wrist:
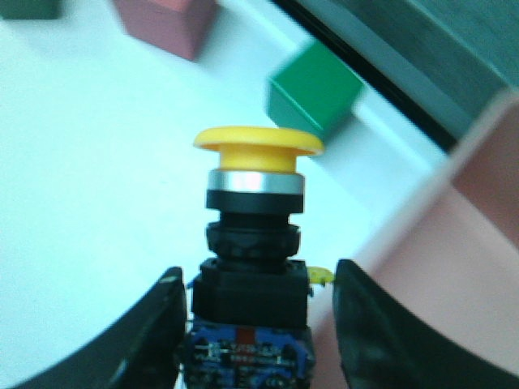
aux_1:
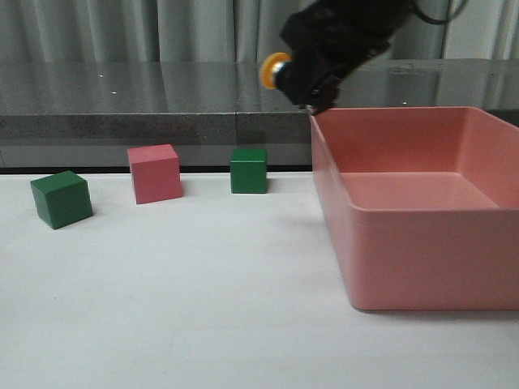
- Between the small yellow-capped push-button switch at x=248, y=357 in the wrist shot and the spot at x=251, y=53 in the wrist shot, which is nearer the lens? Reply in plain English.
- I'd say the small yellow-capped push-button switch at x=248, y=357 in the wrist shot.
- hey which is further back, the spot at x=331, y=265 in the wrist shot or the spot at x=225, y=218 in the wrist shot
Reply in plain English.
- The spot at x=331, y=265 in the wrist shot is the more distant one.
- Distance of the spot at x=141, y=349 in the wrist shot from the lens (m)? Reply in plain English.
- 0.075m from the camera.
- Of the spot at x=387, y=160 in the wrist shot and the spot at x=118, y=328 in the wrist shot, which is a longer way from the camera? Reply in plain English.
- The farther one is the spot at x=387, y=160 in the wrist shot.
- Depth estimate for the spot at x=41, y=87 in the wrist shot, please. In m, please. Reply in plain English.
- About 0.298m.
